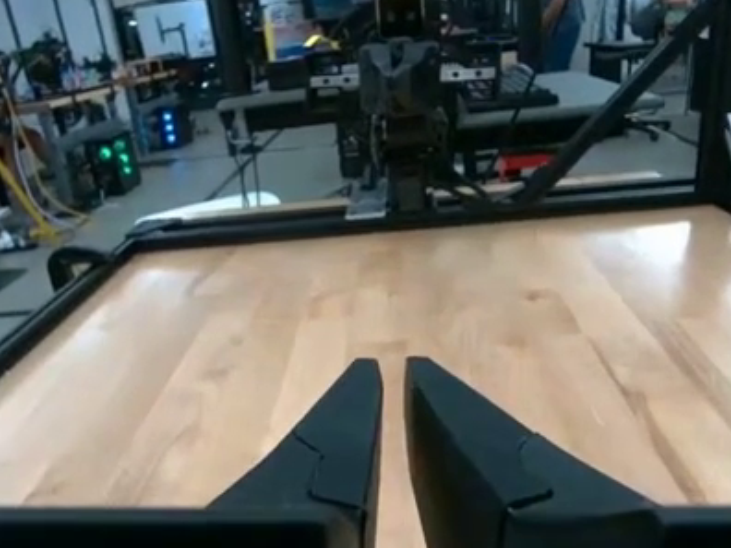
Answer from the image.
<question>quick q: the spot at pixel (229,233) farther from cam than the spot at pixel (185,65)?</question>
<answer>no</answer>
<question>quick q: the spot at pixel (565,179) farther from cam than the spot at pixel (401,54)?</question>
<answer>yes</answer>
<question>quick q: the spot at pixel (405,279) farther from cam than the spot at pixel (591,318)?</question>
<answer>yes</answer>
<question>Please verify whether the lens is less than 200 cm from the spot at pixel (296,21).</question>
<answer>yes</answer>
